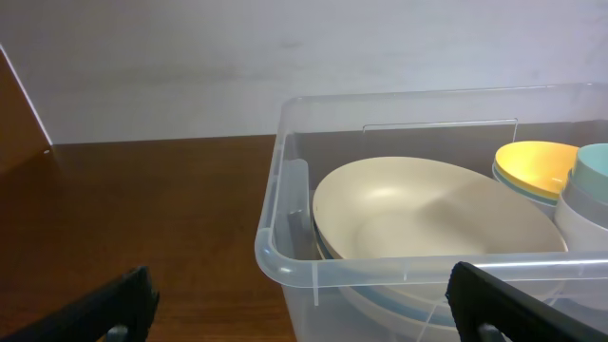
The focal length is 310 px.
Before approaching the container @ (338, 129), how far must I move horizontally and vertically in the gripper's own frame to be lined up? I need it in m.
Right by 0.043 m, then down by 0.053 m.
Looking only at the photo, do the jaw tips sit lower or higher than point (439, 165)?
Lower.
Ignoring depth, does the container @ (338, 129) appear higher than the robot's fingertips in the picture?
Yes.
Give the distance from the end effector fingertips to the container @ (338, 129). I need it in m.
About 0.313 m.
